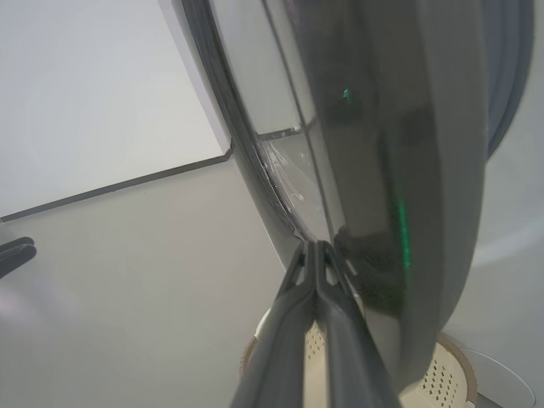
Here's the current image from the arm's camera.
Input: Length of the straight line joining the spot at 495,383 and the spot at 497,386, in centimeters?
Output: Looks like 0.4 cm.
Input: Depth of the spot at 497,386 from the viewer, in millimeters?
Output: Depth: 281 mm.
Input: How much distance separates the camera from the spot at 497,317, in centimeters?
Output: Estimated at 26.1 cm.
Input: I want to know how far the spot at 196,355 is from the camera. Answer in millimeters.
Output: It's 637 mm away.
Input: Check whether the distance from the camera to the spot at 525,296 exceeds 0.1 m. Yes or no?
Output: yes
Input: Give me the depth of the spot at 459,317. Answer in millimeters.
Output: Somewhere near 306 mm.
